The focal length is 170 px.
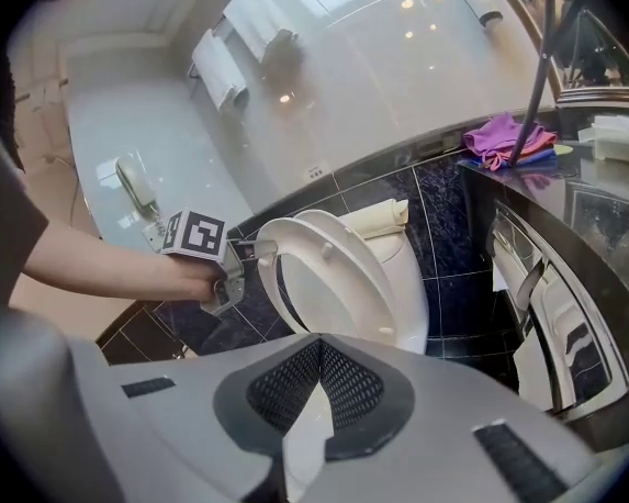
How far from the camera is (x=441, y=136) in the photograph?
0.30 metres

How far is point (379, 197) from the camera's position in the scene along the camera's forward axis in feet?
1.55

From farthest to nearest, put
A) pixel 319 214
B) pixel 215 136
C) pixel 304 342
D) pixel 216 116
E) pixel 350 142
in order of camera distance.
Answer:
pixel 215 136 > pixel 216 116 > pixel 350 142 > pixel 319 214 > pixel 304 342

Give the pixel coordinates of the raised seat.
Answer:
(332, 277)

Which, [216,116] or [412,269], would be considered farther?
[216,116]

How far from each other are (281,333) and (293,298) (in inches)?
14.59

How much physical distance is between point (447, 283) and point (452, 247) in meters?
0.16

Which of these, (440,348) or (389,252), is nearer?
(389,252)

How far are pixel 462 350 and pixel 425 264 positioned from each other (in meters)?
0.52

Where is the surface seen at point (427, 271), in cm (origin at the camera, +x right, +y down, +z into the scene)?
(41.0, 7.4, 52.7)

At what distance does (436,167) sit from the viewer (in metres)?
0.35

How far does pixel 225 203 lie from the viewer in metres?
0.68

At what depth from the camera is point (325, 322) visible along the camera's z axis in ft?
1.71

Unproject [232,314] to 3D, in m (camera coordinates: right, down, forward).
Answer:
(-0.340, 0.259, 0.623)

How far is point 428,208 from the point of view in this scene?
418 mm

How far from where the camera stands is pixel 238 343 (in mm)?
615

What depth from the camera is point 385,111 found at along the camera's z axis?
33.1cm

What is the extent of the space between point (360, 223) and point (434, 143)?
0.970 feet
